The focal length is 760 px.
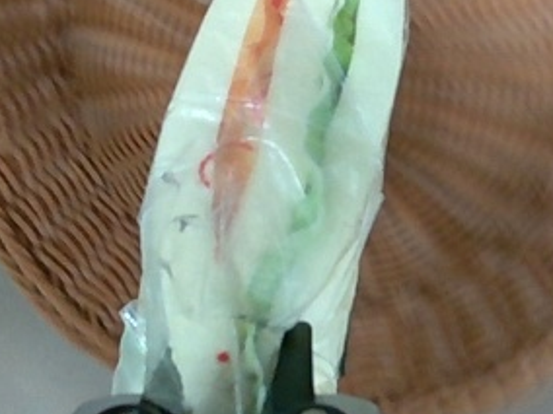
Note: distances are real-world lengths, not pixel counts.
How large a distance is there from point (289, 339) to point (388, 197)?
0.586 ft

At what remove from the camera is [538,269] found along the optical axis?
0.29m

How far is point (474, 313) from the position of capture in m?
0.31

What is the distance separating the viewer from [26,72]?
318 millimetres

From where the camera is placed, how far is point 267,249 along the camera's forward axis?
143 mm

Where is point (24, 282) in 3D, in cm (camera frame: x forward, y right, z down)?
(31.9, -10.4, 3.0)

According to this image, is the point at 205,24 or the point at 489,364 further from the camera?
the point at 489,364

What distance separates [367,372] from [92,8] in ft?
0.63

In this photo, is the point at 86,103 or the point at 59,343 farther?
the point at 59,343

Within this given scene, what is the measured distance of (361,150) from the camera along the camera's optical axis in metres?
0.16

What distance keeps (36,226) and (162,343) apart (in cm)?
20.2

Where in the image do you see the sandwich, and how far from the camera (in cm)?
[279, 148], 14.9 cm

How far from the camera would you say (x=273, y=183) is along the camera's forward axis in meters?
0.15

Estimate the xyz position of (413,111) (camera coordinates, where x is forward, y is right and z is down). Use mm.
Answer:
(306, 56, -39)

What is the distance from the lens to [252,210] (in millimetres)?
144

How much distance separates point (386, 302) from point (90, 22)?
6.90 inches

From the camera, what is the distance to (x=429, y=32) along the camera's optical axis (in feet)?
0.96

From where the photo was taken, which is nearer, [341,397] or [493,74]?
[341,397]
